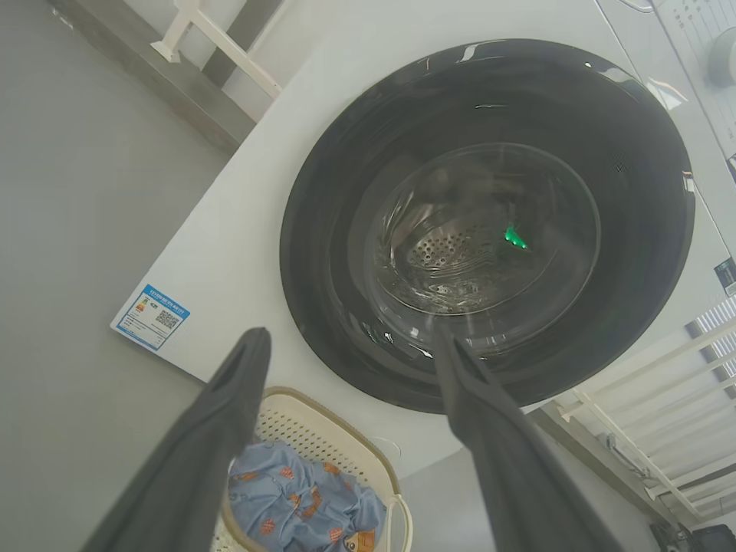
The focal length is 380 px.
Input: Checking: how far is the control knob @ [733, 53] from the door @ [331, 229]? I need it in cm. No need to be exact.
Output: Measured in 3D, the distance from the control knob @ [733, 53] to the door @ [331, 229] is 43 cm.
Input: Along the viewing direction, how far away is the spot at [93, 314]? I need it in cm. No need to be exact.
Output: From where the picture was taken, the spot at [93, 314] is about 54 cm away.
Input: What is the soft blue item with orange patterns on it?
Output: It is a piece of patterned fabric, probably clothing.
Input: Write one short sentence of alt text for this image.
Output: A gripper reaches toward a white front-loading washing machine with a round dark door.
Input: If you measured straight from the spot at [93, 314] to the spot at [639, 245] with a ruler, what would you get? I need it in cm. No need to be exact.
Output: The 3D distance between the spot at [93, 314] and the spot at [639, 245] comes to 73 cm.
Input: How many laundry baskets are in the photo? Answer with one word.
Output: One
